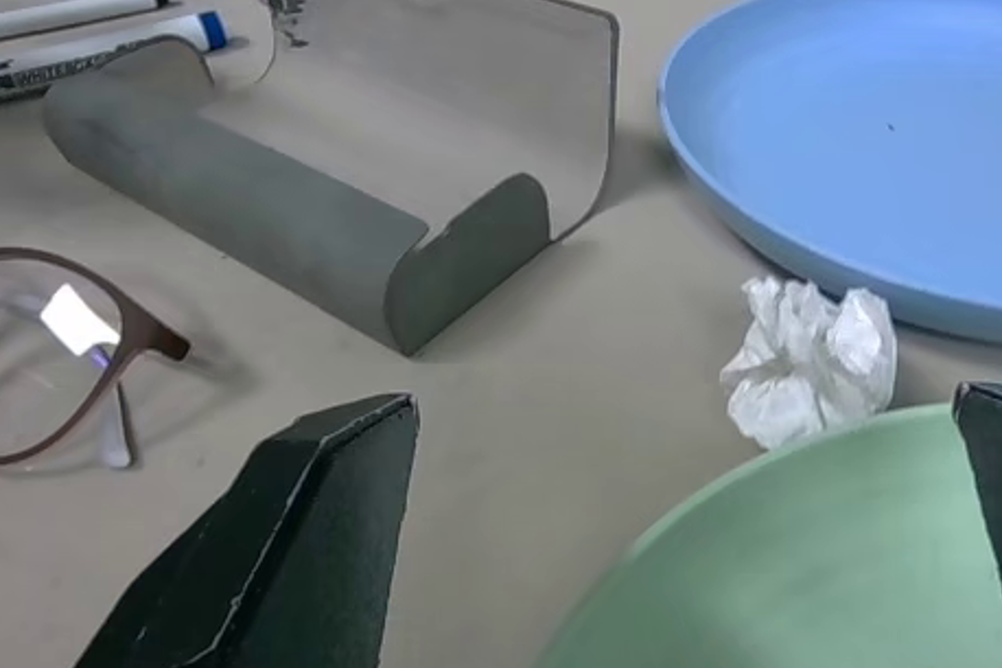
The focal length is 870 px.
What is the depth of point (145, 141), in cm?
23.2
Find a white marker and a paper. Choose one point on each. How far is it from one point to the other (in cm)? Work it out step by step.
White marker: at (22, 75), depth ≈ 29.5 cm
Paper: at (810, 373), depth ≈ 16.5 cm
Gap in the image plane ≈ 25.7 cm
Depth gap = 29.5 - 16.5 = 13.0 cm
Distance = √(gap in the image plane² + depth gap²) = √(25.7² + 13.0²) = 28.8 cm
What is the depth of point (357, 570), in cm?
8.2
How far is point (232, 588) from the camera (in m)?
0.063
